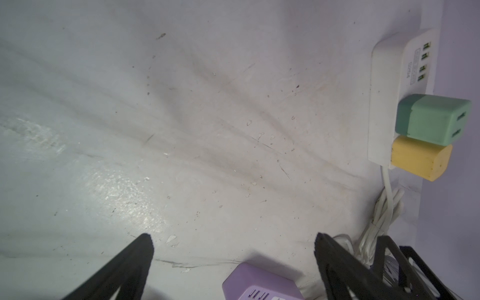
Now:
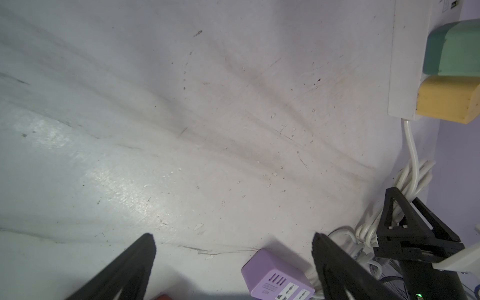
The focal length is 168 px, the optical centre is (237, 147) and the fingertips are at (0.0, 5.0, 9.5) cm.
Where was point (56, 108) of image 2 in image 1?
[5, 113]
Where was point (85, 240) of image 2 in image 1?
[42, 254]
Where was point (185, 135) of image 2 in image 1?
[151, 142]
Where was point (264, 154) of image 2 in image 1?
[241, 162]
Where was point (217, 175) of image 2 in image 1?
[189, 184]
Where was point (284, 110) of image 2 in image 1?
[260, 117]
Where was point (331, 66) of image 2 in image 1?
[310, 72]
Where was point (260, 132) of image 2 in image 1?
[235, 140]
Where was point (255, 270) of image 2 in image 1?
[236, 284]
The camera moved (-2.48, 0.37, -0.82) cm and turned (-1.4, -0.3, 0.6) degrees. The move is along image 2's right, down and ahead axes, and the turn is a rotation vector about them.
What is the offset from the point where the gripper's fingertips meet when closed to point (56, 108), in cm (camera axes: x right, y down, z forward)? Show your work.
In image 1: (5, 113)
Lens distortion: small
Without the rotation = (5, 113) rotated by (1.4, 0.3, -0.6) degrees = (6, 111)
Shift in x = 6 - 56 = -50 px
Pixels from centre = 6 - 237 = -231 px
Depth = (focal length * move right - pixels from centre * move ahead) / shift = (168 * (-2.48) - (-231) * (-0.82)) / (-50) = (-416.64 - 189.42) / (-50) = -606.06 / (-50) = 12.1 cm
Right of the camera: about -13.0 cm
Down from the camera: about -2.6 cm
From the fingertips = (right, down, depth) - fingertips = (-13.0, -2.6, 12.1) - (0.0, 5.0, 9.5) = (-13.0, -7.6, 2.6) cm
If I closed now, would that point be between the fingertips? no
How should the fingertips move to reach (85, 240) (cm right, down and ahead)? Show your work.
In image 1: (42, 254)
Lens distortion: small
Without the rotation = (42, 254) rotated by (1.4, 0.3, -0.6) degrees = (48, 250)
Shift in x = 48 - 85 = -37 px
Pixels from centre = 48 - 237 = -189 px
Depth = (focal length * move right - pixels from centre * move ahead) / shift = (168 * (-2.48) - (-189) * (-0.82)) / (-37) = (-416.64 - 154.98) / (-37) = -571.62 / (-37) = 15.4 cm
Right of the camera: about -14.0 cm
Down from the camera: about 8.0 cm
From the fingertips = (right, down, depth) - fingertips = (-14.0, 8.0, 15.4) - (0.0, 5.0, 9.5) = (-14.0, 3.0, 5.9) cm
If I closed now, would that point be between the fingertips? no
